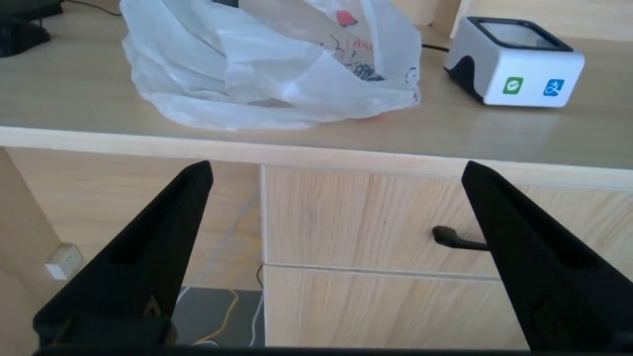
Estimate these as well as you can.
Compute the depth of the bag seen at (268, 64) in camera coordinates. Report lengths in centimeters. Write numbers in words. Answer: seventeen centimetres
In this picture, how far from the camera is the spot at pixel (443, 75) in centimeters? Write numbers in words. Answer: forty-one centimetres
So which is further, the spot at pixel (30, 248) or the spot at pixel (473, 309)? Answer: the spot at pixel (30, 248)
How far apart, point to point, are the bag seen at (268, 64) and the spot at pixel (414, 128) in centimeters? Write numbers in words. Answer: sixteen centimetres
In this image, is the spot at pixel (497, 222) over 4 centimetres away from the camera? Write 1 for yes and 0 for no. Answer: 1
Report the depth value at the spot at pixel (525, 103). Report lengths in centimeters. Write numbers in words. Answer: thirty-three centimetres
